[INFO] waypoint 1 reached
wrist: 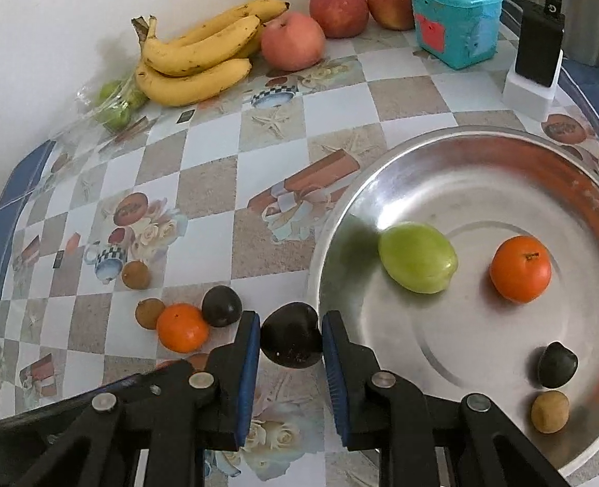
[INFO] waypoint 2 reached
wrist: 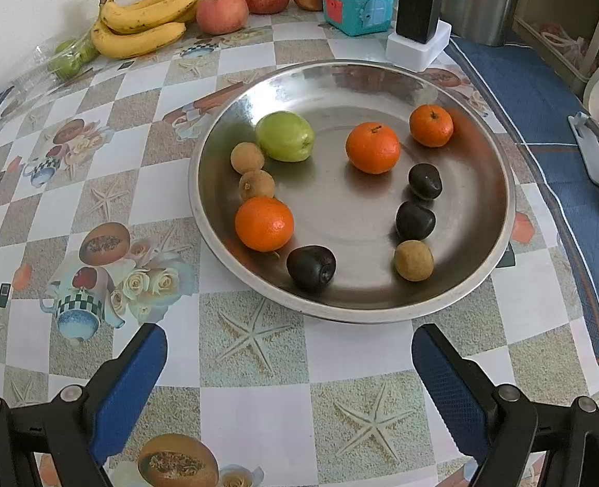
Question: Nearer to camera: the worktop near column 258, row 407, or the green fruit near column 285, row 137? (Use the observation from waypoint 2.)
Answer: The worktop is in front.

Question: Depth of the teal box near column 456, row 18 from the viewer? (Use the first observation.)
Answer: Around 21.0 centimeters.

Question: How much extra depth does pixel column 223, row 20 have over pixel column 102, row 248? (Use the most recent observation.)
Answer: About 11.1 centimeters further away.

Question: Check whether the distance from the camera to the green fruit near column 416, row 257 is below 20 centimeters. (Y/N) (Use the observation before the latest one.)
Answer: Y

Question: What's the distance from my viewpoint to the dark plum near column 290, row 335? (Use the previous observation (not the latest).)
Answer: Close to 11.9 centimeters.

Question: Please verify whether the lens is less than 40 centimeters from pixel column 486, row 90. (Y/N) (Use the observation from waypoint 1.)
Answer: Y

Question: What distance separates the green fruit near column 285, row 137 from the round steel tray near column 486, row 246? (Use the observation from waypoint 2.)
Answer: Around 15.6 centimeters.

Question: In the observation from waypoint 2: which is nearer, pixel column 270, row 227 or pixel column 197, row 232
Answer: It's pixel column 270, row 227.

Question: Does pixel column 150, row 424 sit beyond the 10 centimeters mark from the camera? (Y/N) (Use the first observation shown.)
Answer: N

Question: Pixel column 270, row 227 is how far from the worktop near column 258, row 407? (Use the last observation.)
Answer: 10.7 centimeters or so.

